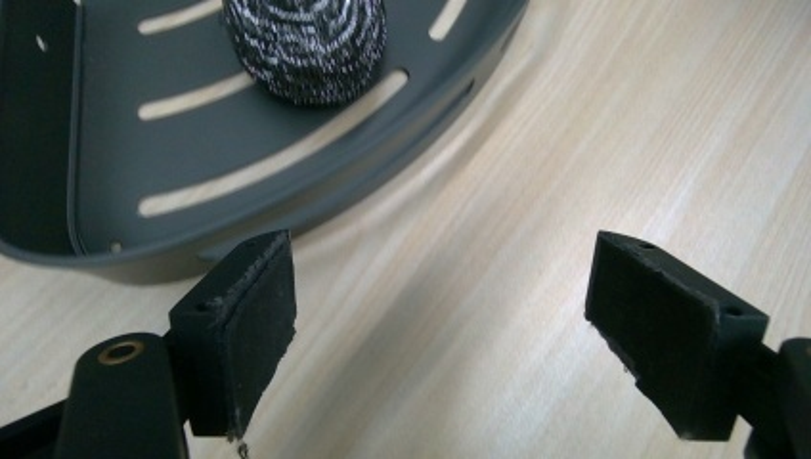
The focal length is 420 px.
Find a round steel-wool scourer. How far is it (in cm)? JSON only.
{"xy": [308, 43], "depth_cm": 13.6}
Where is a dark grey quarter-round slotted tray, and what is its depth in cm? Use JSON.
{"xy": [90, 157], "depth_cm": 15.9}
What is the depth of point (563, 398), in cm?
14.8
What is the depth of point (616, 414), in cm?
14.8
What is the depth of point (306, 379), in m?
0.144
